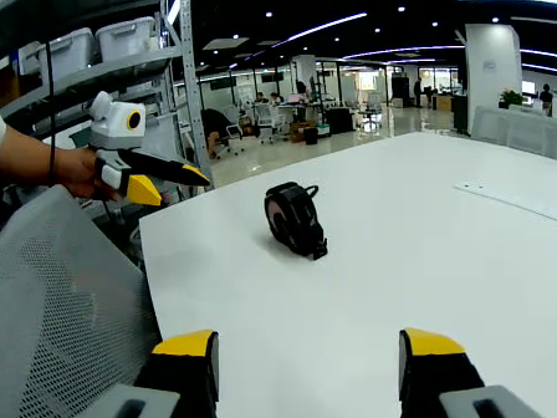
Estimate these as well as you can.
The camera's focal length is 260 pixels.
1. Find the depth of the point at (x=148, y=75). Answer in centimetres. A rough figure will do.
122 centimetres, roughly.
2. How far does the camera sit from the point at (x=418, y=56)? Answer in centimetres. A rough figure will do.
It's about 460 centimetres away.
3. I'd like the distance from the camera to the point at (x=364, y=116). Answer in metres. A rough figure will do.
Roughly 5.07 metres from the viewpoint.
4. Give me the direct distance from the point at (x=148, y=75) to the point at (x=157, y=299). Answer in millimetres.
About 1388 millimetres, straight-line.
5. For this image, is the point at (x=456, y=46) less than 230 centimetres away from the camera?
no
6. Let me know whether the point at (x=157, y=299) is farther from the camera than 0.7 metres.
no
